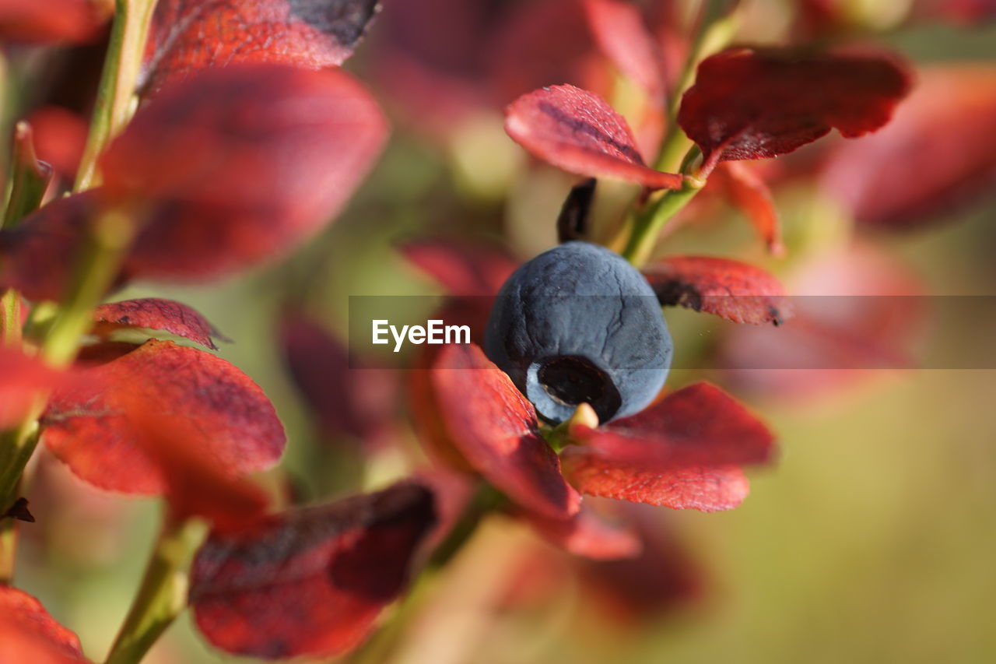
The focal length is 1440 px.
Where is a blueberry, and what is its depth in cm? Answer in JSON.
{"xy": [580, 333], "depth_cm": 6.2}
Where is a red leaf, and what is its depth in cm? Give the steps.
Location: (242, 164)
Edge pixels: (110, 198), (376, 105)
Size in the image = √((376 − 110)² + (198 − 105)²) = 282 px
Actual size ≈ 1.0 cm
Depth = focal length × actual size ÷ size in the image = 1440 × 1.0 ÷ 282 = 5.1 cm
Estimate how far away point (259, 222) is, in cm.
5.2
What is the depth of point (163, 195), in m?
0.053
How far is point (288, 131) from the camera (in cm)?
5.2
